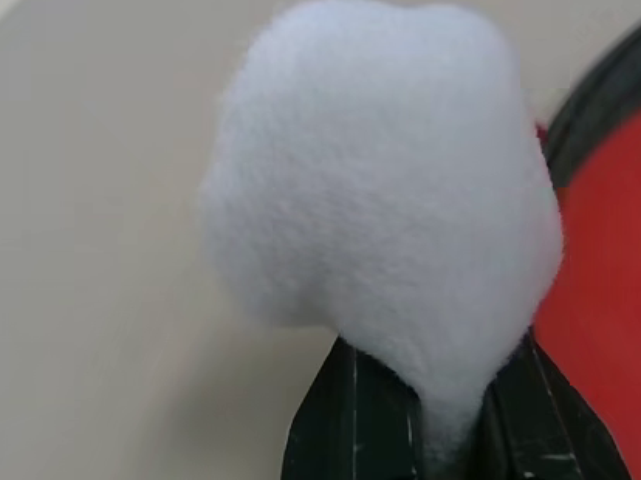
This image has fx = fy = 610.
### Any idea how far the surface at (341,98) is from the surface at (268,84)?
0.9 centimeters

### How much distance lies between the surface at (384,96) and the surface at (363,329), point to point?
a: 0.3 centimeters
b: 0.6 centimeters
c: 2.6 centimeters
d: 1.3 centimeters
c

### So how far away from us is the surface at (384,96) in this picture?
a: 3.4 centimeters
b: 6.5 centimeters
b

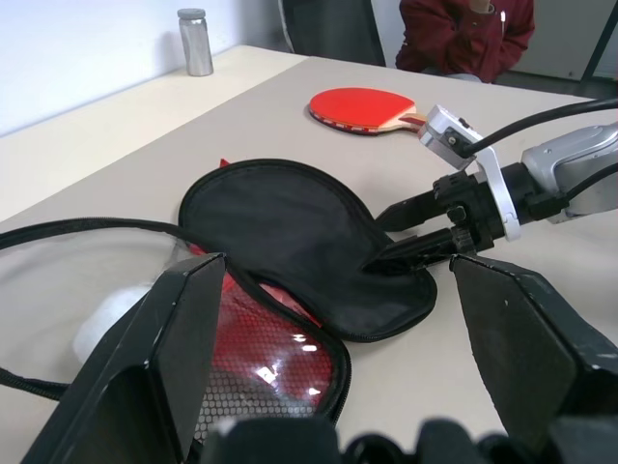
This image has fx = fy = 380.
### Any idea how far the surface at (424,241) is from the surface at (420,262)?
2.0 centimeters

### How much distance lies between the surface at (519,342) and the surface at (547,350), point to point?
0.8 centimeters

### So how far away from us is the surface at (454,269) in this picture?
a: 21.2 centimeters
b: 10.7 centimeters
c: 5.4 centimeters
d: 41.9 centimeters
b

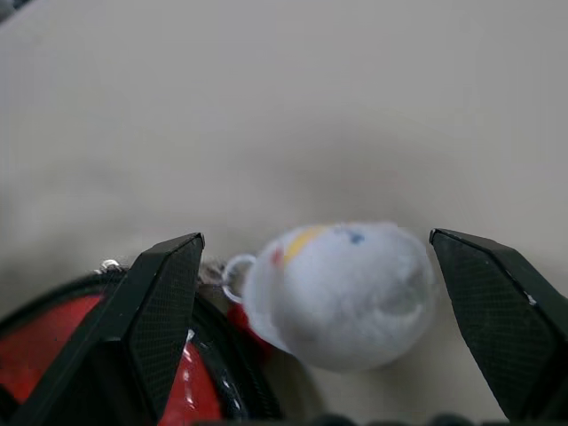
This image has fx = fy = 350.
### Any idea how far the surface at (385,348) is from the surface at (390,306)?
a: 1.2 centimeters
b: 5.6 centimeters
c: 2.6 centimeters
a

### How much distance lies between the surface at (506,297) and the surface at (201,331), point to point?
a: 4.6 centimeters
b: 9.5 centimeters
b

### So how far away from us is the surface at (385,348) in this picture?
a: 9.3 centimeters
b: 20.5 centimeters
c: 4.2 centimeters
a

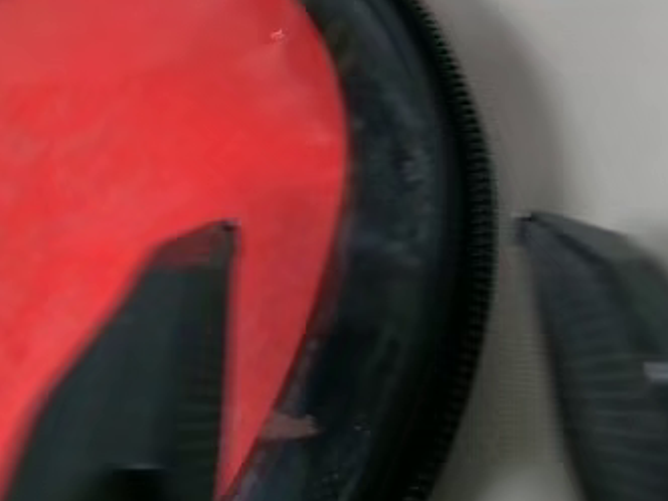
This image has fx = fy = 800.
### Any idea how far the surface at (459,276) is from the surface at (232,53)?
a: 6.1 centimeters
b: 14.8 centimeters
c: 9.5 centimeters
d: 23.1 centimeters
a

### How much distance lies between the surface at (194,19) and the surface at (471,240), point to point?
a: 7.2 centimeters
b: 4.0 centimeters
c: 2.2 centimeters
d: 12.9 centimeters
a

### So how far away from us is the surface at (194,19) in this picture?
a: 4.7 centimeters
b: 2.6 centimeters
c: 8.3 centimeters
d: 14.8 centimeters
d

